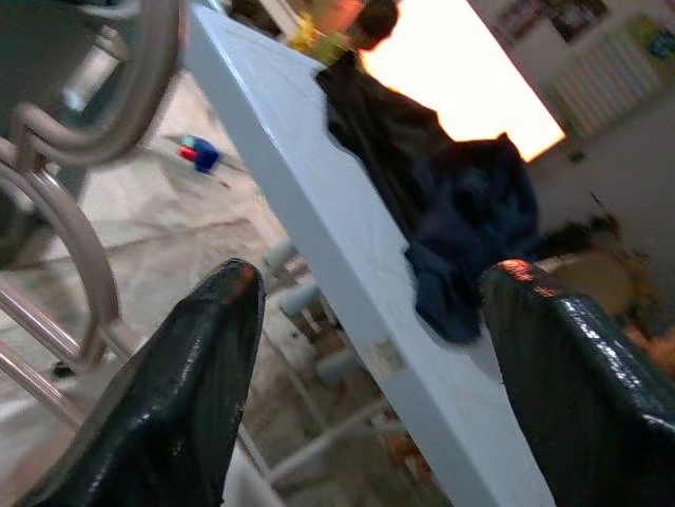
- If I'm looking through this camera, how far away is the dark clothes at (443, 223)? Don't use digits.
- forty-nine centimetres
- How far away from the viewer does the spot at pixel (507, 251) sit? Don't use digits.
- forty-nine centimetres
- What's the range from the camera to the spot at pixel (519, 386)? Don't use digits.
- eight centimetres
- is the spot at pixel (600, 338) behind the spot at pixel (463, 348) depth-wise
Answer yes or no.
- no
- Guess how far the spot at pixel (181, 331) is from the lens. Don't use digits.
- seven centimetres
- how far between the dark clothes at (443, 223) and the spot at pixel (519, 386)
Don't use digits.
- forty-two centimetres
